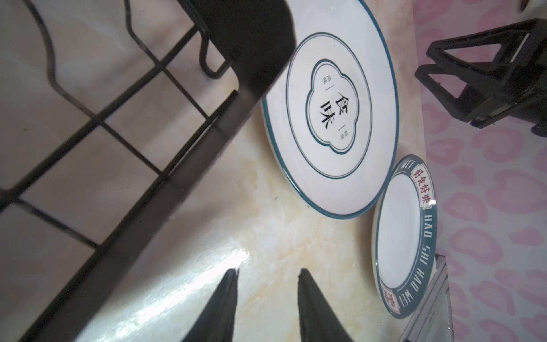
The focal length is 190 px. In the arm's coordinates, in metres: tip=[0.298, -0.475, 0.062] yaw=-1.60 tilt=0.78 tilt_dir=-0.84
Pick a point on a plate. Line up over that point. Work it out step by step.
Plate: at (405, 214)
Where the gripper would land: (226, 249)
Error right in the picture ≈ 0.296 m
Error up in the picture ≈ -0.008 m, after correcting for the viewing angle (in raw pixels, the point is above the landing spot)
Picture right, in the arm's axes = (cos(yaw), sin(yaw)) = (cos(-1.60), sin(-1.60)) = (-0.029, -1.000)
Picture up, in the arm's axes = (-sin(yaw), cos(yaw)) = (1.000, -0.029)
Move = error right × picture right + error up × picture up = 0.296 × (-0.029, -1.000) + (-0.008) × (1.000, -0.029) = (-0.017, -0.296) m
New position = tip + move = (0.298, -0.475) + (-0.017, -0.296) = (0.281, -0.771) m
Distance to move = √((-0.017)² + (-0.296)²) = 0.296 m
Lined up already (within 0.02 m)? 0.296 ≥ 0.02, so no
